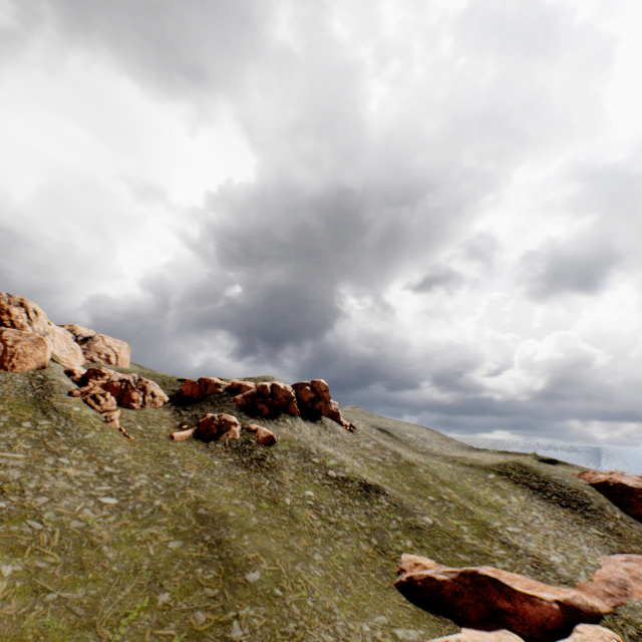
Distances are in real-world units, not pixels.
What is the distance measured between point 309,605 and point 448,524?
23168 mm

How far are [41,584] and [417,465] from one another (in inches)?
1938

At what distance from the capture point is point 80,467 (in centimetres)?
3164

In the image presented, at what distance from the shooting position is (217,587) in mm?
23125

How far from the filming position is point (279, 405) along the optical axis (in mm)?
56656

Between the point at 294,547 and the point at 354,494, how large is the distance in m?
13.3

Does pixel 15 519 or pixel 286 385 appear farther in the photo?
pixel 286 385

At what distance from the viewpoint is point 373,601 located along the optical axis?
84.4ft

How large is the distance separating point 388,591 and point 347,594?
4.35 meters

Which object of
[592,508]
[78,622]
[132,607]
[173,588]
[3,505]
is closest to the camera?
[78,622]

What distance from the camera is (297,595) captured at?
23.7m

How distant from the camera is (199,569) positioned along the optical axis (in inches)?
962

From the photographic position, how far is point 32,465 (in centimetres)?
2898

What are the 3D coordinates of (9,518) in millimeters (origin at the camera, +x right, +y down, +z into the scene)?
(-22499, 14239, 23188)

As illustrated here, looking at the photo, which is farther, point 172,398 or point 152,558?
point 172,398

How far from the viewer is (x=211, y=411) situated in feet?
176

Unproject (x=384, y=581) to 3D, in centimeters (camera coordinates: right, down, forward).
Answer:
(566, 2314, 2853)

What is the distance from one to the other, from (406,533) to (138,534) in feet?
88.3

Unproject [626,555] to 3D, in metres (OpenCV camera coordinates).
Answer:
(36.93, 28.32, 38.81)

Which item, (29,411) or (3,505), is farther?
(29,411)

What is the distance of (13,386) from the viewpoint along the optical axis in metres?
39.1

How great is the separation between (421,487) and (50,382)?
54.0m

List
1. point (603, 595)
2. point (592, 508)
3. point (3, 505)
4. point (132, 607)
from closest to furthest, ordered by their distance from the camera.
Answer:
point (132, 607), point (3, 505), point (603, 595), point (592, 508)
